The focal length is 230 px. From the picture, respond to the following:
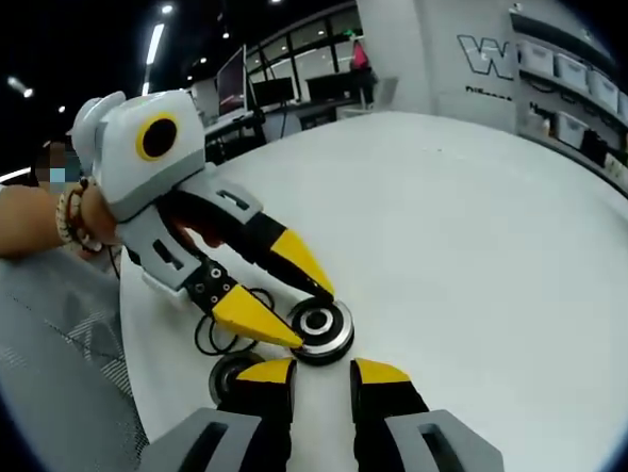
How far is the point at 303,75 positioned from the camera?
10.463 ft

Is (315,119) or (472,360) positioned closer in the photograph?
(472,360)

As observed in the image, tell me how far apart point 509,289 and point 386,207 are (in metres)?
0.163

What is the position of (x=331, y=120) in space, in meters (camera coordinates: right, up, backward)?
(0.166, 1.166, -2.074)

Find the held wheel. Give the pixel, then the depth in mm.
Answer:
(318,328), 126 mm

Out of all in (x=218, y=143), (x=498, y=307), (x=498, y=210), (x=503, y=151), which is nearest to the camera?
(x=498, y=307)

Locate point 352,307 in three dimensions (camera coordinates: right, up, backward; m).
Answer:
(0.028, -0.051, -0.155)

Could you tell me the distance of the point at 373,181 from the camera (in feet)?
1.029

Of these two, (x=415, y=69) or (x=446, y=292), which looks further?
(x=415, y=69)

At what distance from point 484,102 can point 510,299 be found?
1137 mm

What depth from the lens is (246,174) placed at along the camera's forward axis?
0.446m

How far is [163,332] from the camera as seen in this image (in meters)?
0.158

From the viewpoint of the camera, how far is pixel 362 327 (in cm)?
14.1

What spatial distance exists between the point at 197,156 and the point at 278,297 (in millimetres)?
122

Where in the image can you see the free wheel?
(232, 374)

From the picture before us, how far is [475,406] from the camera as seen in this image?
76 mm

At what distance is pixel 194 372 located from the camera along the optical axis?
12.7cm

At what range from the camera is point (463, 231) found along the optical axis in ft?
0.646
